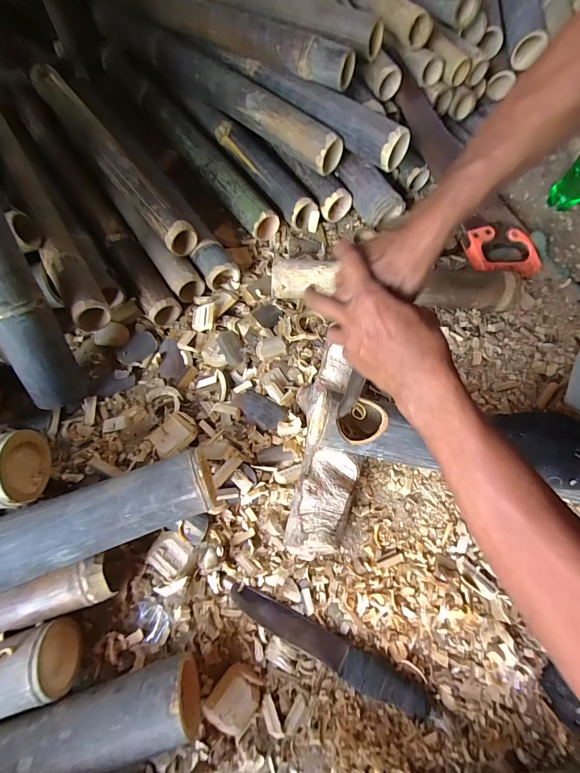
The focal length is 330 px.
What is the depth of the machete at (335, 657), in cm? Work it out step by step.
Edges: (232, 599), (434, 705)
True span ~ 27.4 cm
Span in the image = sqrt((434 - 232)**2 + (705 - 599)**2) = 228 px
Distance = focal length * true span / span in the image = 330 * 27.4 / 228 = 39.7 cm
